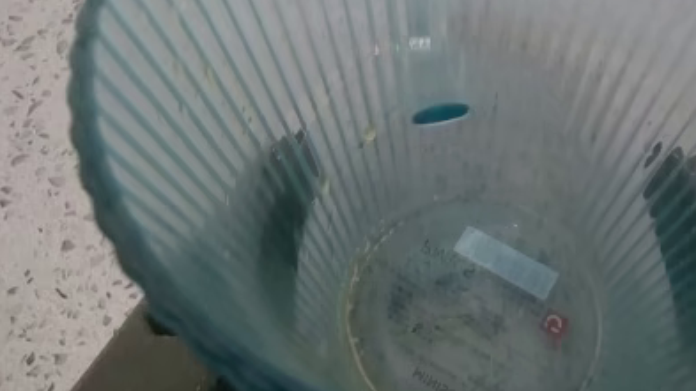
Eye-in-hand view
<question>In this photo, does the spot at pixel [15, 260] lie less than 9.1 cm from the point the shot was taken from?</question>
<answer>nope</answer>
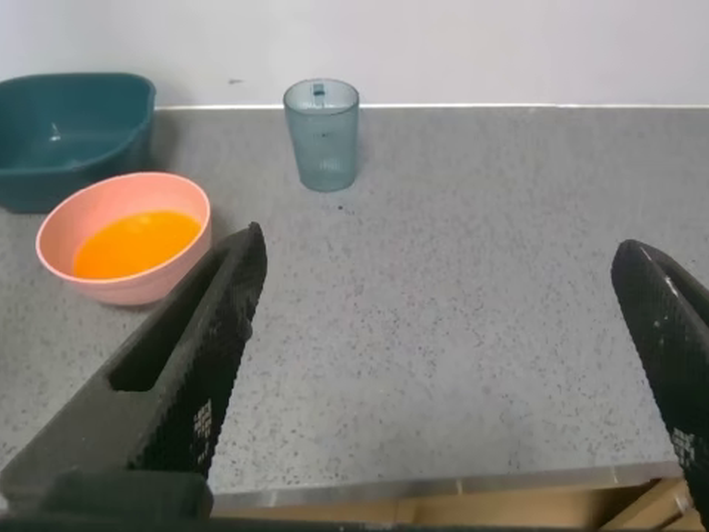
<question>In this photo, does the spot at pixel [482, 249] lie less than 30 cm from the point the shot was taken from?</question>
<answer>nope</answer>
